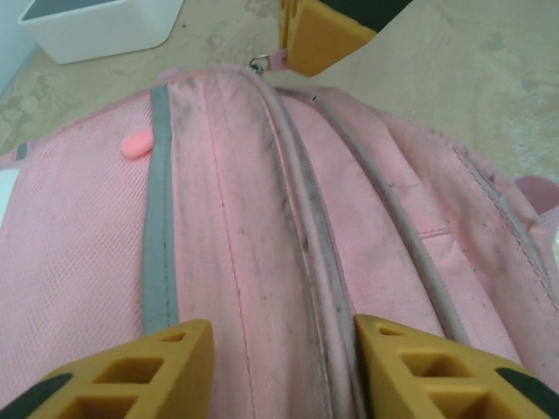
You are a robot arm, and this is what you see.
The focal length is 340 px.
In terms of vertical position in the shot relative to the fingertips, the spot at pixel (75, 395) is further down.
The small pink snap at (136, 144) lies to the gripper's left.
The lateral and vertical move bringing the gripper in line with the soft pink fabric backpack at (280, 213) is 1mm right and 20mm up.
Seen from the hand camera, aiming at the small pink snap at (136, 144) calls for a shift up.
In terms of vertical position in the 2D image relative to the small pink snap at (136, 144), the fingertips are further down.
